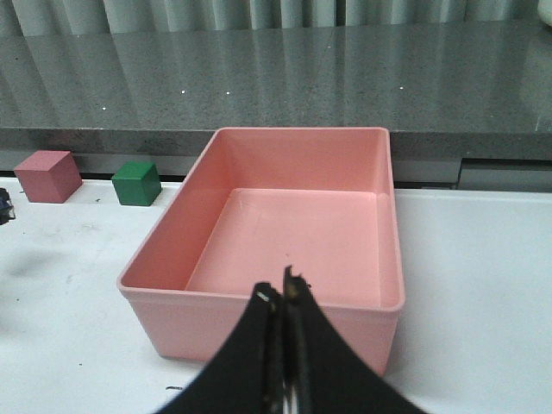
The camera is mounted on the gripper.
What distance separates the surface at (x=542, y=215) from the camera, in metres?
0.560 m

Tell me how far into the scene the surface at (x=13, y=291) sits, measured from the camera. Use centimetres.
51.8 cm

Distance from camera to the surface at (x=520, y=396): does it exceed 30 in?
No

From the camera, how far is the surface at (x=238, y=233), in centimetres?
56.9 cm

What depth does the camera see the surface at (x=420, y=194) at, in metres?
0.620 m

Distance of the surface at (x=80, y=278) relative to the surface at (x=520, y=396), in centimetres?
48.2 cm

